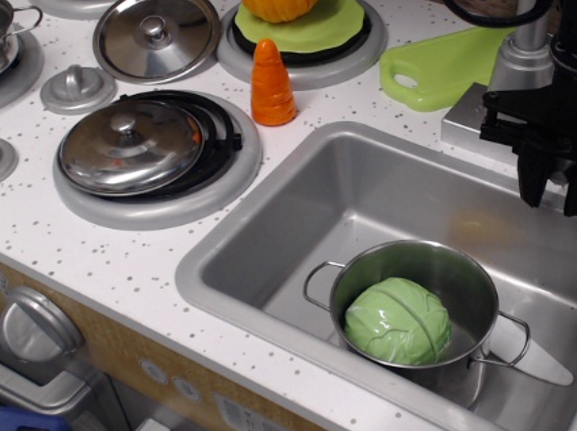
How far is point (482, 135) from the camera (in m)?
0.47
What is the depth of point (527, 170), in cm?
45.9
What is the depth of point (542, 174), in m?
0.46
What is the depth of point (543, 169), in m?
0.46
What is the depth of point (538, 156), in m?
0.45
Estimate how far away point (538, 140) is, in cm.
44.6
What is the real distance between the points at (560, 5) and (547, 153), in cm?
8.6
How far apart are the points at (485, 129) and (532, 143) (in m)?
0.03
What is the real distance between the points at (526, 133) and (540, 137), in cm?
0.8
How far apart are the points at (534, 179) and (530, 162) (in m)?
0.01
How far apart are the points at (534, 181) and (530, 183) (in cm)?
0.4
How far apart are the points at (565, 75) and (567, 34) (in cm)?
2.2
